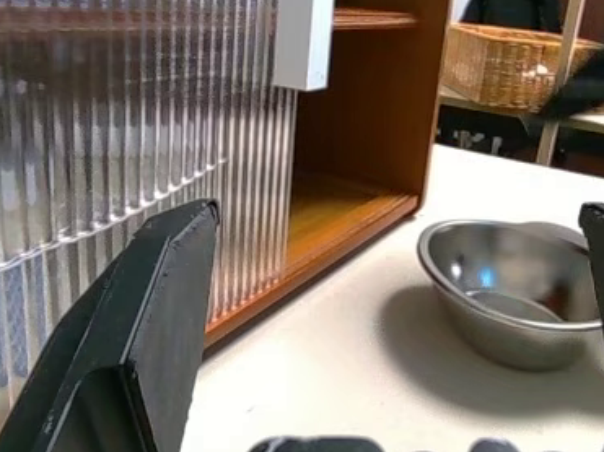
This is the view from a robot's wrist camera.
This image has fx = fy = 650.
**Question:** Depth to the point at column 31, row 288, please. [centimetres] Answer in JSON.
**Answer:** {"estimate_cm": 22.4}

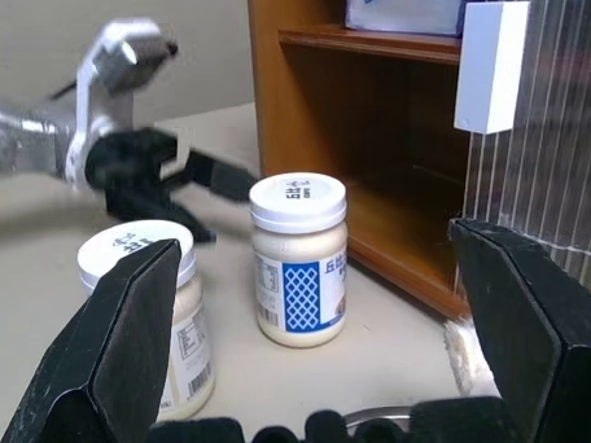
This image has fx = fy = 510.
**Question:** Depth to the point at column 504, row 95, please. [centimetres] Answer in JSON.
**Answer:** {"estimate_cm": 23.5}

